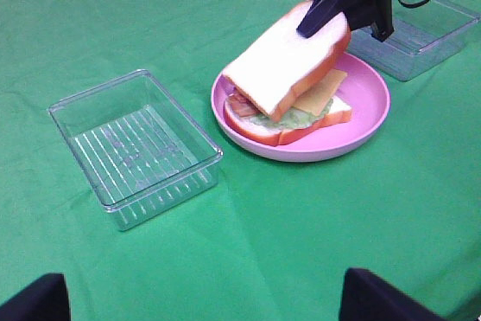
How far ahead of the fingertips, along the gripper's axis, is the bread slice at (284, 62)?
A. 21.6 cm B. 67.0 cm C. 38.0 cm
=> C. 38.0 cm
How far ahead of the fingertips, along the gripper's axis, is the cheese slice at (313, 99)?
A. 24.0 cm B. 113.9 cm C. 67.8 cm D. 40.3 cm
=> D. 40.3 cm
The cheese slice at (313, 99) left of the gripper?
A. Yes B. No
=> B. No
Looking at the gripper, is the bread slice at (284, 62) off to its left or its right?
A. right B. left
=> A. right
